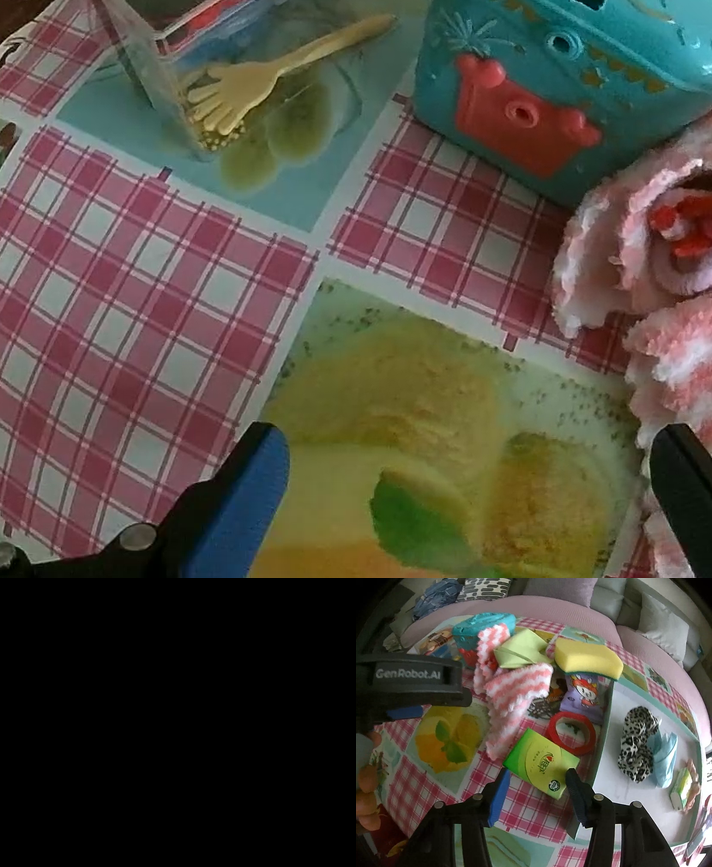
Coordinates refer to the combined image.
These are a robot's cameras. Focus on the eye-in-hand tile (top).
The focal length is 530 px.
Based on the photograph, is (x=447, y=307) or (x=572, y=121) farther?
(x=447, y=307)

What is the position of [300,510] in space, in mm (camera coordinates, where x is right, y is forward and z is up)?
(-17, 135, -60)

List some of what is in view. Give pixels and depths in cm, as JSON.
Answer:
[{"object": "teal toy chest", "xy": [581, 18], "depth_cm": 8.8}, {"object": "worktop", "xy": [126, 258], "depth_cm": 15.4}]

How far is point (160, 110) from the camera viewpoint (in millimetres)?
168

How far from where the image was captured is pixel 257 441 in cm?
10.3

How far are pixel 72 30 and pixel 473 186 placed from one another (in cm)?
17.8

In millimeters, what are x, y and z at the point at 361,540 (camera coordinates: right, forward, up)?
(-1, 133, -68)

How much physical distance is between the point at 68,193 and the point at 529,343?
15.9 centimetres

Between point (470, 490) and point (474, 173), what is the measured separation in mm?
98

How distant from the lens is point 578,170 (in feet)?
0.44

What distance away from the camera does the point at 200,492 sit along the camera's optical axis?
0.290 feet

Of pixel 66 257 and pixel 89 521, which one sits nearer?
pixel 89 521

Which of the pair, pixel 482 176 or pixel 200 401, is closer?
pixel 200 401

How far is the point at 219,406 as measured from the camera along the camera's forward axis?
0.14 metres

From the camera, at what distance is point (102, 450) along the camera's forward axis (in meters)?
0.14

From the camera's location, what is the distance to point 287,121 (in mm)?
169

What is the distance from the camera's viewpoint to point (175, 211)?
15.9 cm

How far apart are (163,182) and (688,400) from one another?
0.17 m
